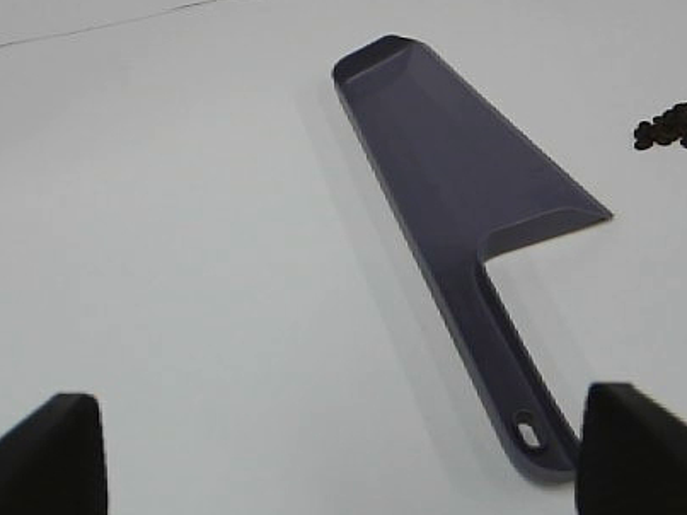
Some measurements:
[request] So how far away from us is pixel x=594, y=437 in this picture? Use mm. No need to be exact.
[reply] 115 mm
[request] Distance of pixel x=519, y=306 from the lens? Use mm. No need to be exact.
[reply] 441 mm
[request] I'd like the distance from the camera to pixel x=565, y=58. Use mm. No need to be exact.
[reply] 562 mm
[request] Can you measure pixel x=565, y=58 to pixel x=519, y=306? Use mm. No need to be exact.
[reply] 208 mm
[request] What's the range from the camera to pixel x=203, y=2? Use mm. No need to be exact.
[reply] 661 mm
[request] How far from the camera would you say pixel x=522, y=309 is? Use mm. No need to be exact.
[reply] 439 mm
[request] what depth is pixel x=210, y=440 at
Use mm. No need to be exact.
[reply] 414 mm
